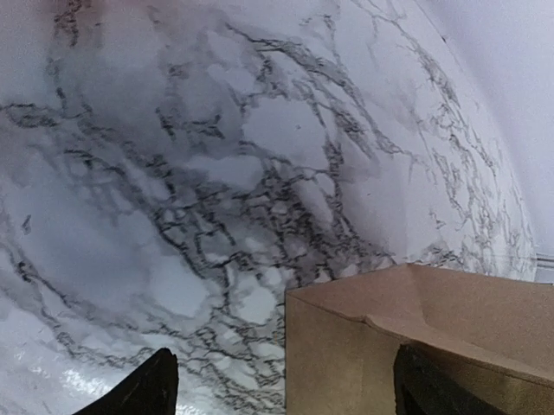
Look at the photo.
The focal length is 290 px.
Query: The point at (316, 22) or the point at (119, 377), farther from camera?
(A) the point at (316, 22) (B) the point at (119, 377)
Result: A
Query: Along the viewing direction, how far away is the point at (61, 250)?
(A) 21.0 centimetres (B) 10.2 centimetres
Result: B
Query: I want to know how far the point at (111, 65) is from the point at (119, 377).
(A) 15.0 centimetres (B) 27.4 centimetres (C) 49.8 centimetres
Result: A
Query: Determine the additional camera distance of the point at (252, 373) over the point at (111, 65).
(A) 4.2 centimetres (B) 2.3 centimetres
Result: A
Query: Tell me the distance from the camera to the point at (315, 122).
(A) 17.0 centimetres (B) 10.4 centimetres
Result: A
Query: How far into the scene is the point at (312, 365), counting from the camera?
(A) 14.0 centimetres (B) 25.2 centimetres
Result: A
Query: What is the distance between the point at (61, 250) and the point at (315, 122), measured point to point?
(A) 31.6 centimetres (B) 15.3 centimetres (C) 65.5 centimetres
Result: B
